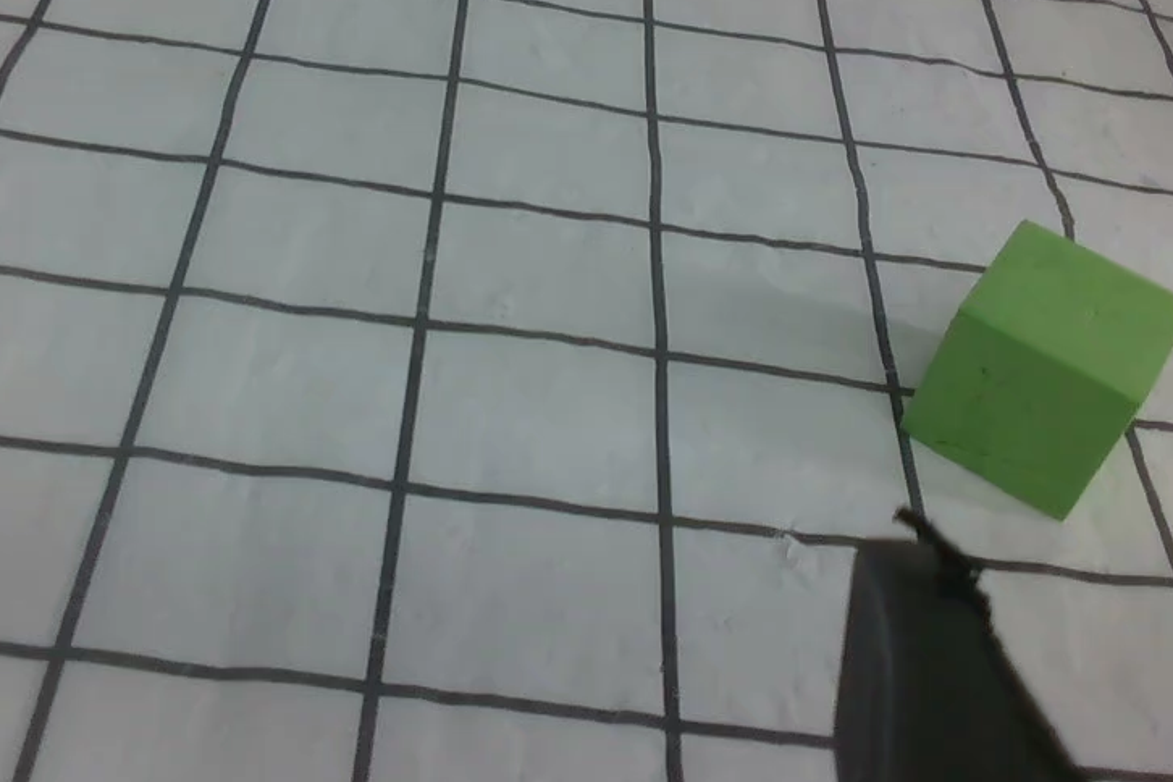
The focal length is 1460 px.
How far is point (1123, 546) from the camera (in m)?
0.28
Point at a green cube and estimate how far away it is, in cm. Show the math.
Pixel: (1067, 327)
Edges: (981, 475), (1106, 260)
Apparent size = √((1106 − 981)² + (475 − 260)²) = 249 px
Physical size ≈ 4.8 cm
Distance from the camera = focal length × physical size ÷ apparent size = 1460 × 4.8 ÷ 249 = 28.1 cm
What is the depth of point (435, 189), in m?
0.33
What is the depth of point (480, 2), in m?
0.39
